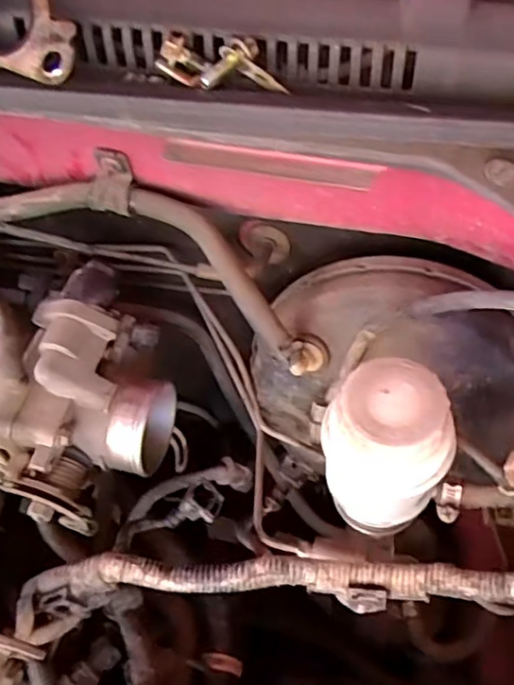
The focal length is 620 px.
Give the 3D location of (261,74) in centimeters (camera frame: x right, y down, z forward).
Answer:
(0.2, -13.2, 30.0)

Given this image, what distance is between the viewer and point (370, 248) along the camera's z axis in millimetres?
443

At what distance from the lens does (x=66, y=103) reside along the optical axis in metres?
0.31

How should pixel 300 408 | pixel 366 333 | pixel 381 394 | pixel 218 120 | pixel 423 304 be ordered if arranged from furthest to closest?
1. pixel 300 408
2. pixel 366 333
3. pixel 423 304
4. pixel 218 120
5. pixel 381 394

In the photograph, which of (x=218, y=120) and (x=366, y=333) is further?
(x=366, y=333)

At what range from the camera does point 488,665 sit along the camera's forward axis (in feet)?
1.51

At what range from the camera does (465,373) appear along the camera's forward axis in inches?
15.15

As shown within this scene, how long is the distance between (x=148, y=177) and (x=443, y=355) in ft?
0.72

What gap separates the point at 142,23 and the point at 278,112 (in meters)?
0.09

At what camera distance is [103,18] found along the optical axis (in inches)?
12.42

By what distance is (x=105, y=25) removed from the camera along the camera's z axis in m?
0.32

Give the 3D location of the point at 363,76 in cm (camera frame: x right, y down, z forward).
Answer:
(5.4, -13.5, 30.8)

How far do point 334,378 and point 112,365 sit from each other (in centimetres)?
14.2

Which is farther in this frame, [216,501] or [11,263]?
[11,263]

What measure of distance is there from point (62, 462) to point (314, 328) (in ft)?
0.57

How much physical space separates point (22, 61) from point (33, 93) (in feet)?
0.06

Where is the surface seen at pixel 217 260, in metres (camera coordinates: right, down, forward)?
(-0.025, -0.052, 0.392)

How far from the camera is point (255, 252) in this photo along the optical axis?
473 millimetres

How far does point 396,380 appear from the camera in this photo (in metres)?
0.28

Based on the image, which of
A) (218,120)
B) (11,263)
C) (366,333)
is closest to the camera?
(218,120)

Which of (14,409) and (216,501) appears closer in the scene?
(14,409)

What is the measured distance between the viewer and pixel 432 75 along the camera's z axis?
30.0 centimetres

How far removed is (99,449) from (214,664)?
16.5 centimetres
